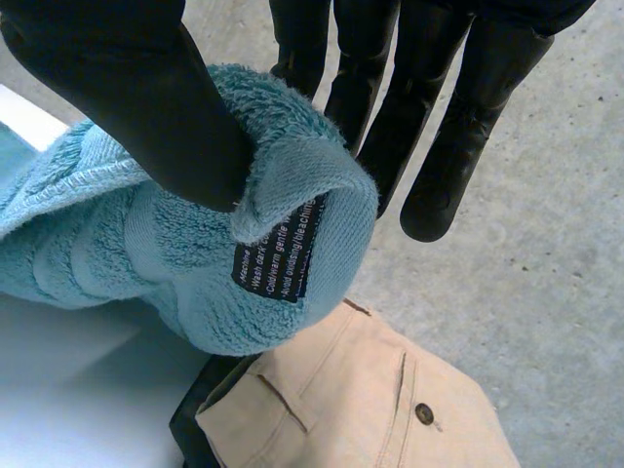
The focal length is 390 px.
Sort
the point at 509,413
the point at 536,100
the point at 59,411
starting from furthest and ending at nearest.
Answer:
1. the point at 509,413
2. the point at 536,100
3. the point at 59,411

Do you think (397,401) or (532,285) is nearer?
(397,401)

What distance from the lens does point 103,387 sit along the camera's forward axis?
29.2cm

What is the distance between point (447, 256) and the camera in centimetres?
62.6

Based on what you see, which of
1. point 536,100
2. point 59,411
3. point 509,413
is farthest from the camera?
point 509,413

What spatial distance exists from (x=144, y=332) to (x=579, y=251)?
61.1 cm

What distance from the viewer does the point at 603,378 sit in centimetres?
60.7

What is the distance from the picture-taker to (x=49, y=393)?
268 mm

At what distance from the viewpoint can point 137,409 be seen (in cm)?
29.0

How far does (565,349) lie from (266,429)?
0.58 m

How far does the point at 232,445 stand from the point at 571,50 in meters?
0.64

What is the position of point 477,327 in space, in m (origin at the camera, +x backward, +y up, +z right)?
(-0.638, -0.161, 0.281)

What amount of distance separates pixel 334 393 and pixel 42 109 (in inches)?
31.61

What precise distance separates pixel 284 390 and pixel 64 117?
0.74 metres

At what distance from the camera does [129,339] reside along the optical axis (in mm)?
344

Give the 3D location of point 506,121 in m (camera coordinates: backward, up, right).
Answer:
(-0.567, 0.163, 0.294)

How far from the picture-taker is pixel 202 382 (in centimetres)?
32.4

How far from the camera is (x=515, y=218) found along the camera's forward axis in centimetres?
59.1

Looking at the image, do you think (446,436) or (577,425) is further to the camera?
(577,425)

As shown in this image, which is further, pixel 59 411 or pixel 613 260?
pixel 613 260

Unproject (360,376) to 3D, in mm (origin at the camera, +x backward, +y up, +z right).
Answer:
(-286, -109, 39)

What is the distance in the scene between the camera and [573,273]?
1.923ft

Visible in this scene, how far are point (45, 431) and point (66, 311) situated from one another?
118 mm
